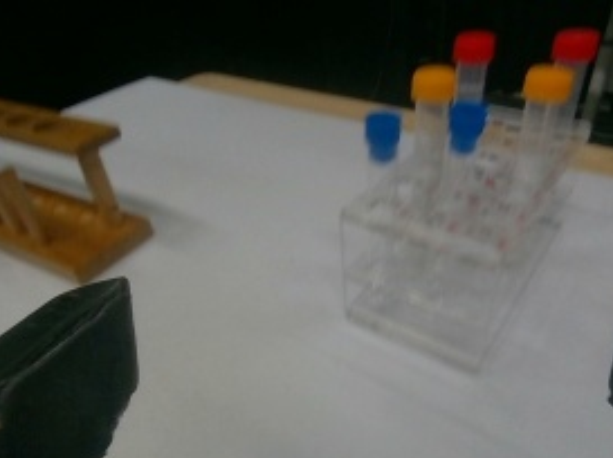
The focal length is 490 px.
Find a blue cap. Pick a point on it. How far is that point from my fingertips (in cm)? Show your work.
Where the fingertips would meet: pixel (361, 297), depth ≈ 11.2 cm
Blue cap: pixel (468, 113), depth ≈ 21.0 cm
Forward = object depth − fingertip depth = 21.0 − 11.2 = 9.8 cm
Right of the fingertips ≈ 5.4 cm
Down from the fingertips ≈ -7.4 cm
Straight-line distance = √(forward² + right² + down²) = √(9.8² + 5.4² + (-7.4)²) = 13.4 cm
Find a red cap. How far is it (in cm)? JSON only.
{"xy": [575, 39], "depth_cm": 25.2}
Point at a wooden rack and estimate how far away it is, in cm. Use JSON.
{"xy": [70, 232], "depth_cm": 34.6}
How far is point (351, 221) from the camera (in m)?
0.24
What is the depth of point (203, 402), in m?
0.24
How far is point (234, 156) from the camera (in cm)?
45.9
